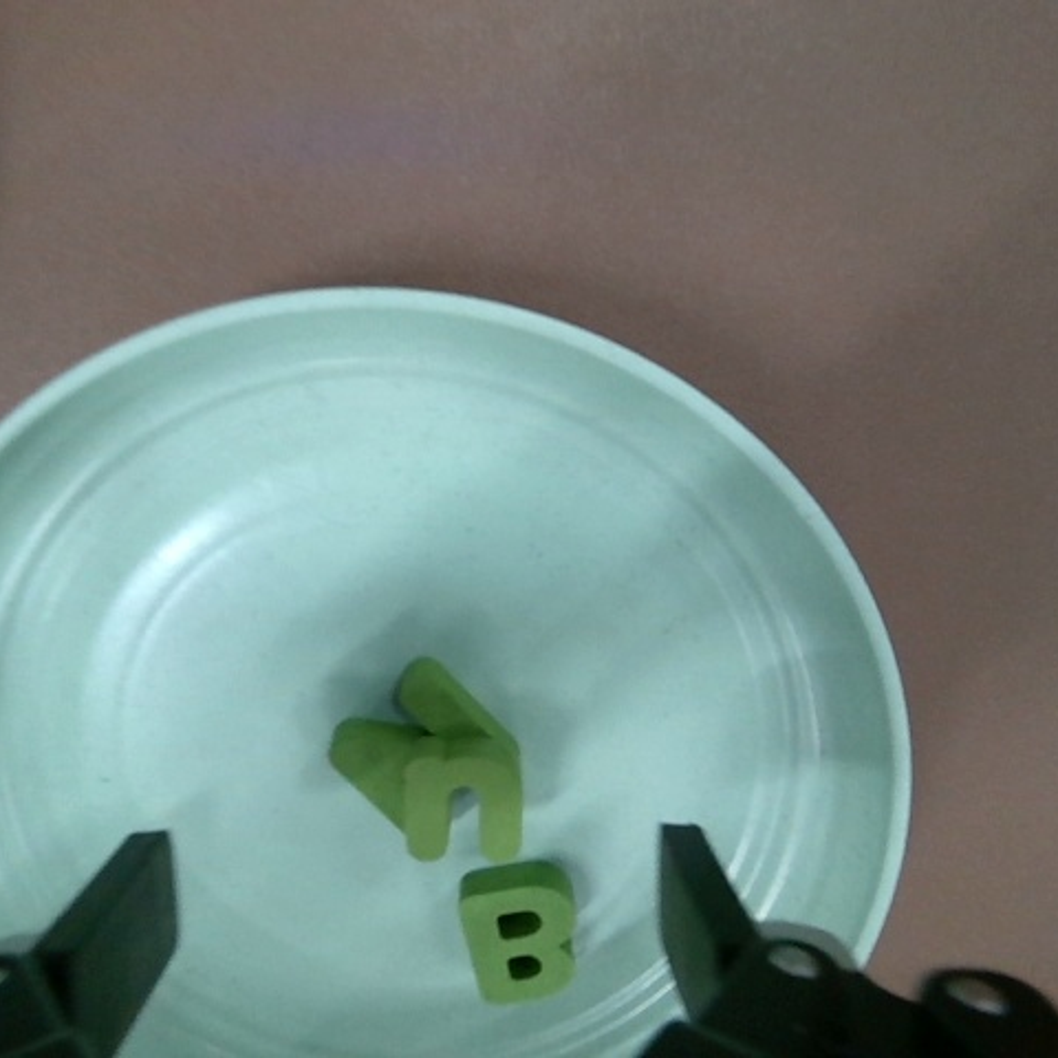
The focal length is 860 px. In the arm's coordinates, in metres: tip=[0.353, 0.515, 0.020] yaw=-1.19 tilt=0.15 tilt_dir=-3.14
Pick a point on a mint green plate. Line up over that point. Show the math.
Mint green plate: at (190, 563)
Where the gripper would land: (424, 823)
Error right in the image ≈ -0.048 m
Error up in the image ≈ 0.050 m
Image right, in the arm's axes = (cos(yaw), sin(yaw)) = (cos(-1.19), sin(-1.19)) = (0.372, -0.928)
Image up, in the arm's axes = (-sin(yaw), cos(yaw)) = (0.928, 0.372)
Move = error right · image right + error up · image up = -0.048 · (0.372, -0.928) + 0.050 · (0.928, 0.372) = (0.029, 0.063) m
Goal = tip + move = (0.353, 0.515) + (0.029, 0.063) = (0.382, 0.578) m
Distance to move = √(0.029² + 0.063²) = 0.069 m
Lined up before the move (within 0.02 m)? 0.069 ≥ 0.02, so no
